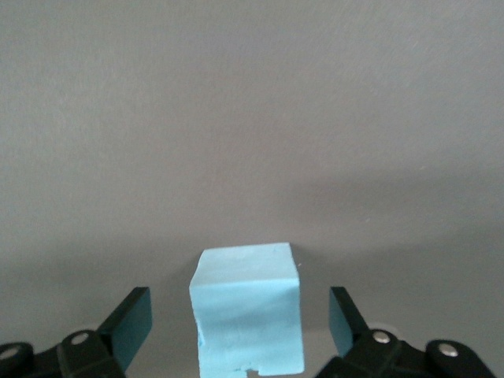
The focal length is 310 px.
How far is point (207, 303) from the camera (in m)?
0.163
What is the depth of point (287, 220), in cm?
22.3
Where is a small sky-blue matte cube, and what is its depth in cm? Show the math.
Pixel: (248, 312)
Endpoints: (194, 314), (299, 308)
Apparent size = √((299 − 194)² + (314 − 308)²) = 105 px
True size ≈ 5.7 cm
Depth = focal length × true size ÷ apparent size = 310 × 5.7 ÷ 105 = 16.8 cm
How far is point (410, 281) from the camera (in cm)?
23.5
